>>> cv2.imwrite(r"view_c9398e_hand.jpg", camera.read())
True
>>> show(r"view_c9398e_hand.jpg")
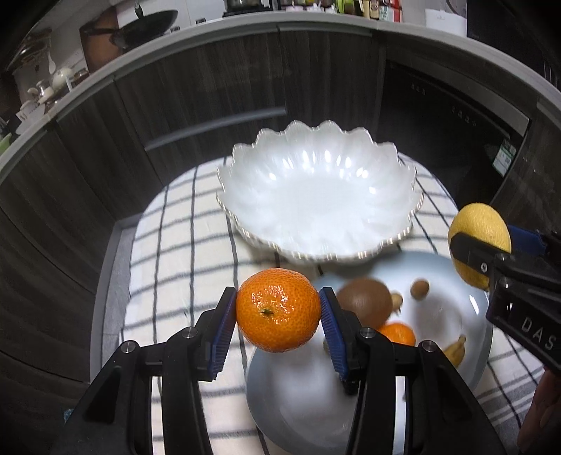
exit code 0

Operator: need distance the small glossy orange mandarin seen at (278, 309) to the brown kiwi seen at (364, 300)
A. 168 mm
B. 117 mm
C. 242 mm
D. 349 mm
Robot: B
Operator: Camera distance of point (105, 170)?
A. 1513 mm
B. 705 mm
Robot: B
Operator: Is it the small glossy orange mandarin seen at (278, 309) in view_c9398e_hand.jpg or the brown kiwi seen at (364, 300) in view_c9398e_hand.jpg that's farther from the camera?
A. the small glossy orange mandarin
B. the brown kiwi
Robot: B
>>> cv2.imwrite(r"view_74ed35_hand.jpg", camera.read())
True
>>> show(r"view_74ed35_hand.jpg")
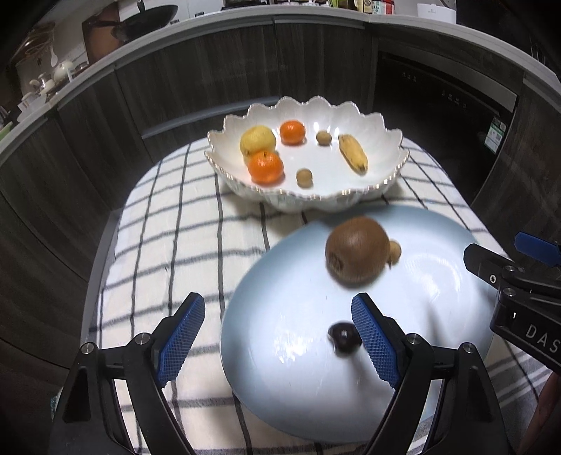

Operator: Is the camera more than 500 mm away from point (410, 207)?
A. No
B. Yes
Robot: A
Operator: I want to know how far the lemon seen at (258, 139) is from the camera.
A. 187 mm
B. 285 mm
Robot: B
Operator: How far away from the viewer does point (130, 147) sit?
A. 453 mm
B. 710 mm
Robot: B
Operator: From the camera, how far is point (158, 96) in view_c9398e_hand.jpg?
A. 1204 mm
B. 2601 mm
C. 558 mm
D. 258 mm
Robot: C
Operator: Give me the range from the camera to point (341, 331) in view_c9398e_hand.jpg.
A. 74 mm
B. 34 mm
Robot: A
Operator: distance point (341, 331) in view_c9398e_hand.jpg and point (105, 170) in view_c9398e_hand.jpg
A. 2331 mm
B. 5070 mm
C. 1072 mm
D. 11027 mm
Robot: C
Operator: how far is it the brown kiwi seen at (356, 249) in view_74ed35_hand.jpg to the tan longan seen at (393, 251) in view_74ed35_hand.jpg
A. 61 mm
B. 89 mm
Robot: A
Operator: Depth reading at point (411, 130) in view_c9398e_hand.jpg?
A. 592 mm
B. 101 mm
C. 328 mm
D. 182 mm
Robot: A
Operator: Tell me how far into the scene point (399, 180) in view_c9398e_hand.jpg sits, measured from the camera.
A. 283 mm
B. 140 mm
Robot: A
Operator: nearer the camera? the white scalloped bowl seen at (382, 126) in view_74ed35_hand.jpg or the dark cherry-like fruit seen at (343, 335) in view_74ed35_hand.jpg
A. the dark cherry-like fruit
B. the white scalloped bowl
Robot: A
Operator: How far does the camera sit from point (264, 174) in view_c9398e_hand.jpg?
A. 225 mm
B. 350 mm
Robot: B
